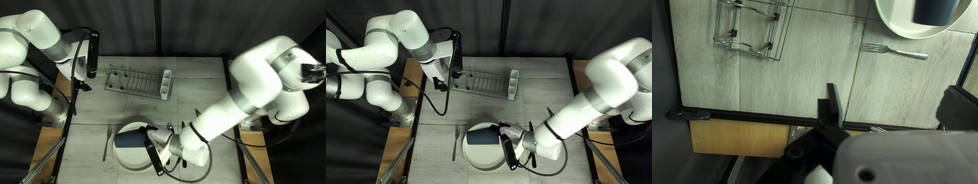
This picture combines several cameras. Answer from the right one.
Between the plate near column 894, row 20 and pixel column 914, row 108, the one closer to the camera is the plate near column 894, row 20.
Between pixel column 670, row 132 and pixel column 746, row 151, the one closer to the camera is pixel column 670, row 132.
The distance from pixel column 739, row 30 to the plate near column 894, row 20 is 386 millimeters.
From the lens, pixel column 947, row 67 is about 515 millimeters away.
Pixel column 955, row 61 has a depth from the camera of 510 millimeters.
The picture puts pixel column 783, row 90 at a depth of 514 millimeters.
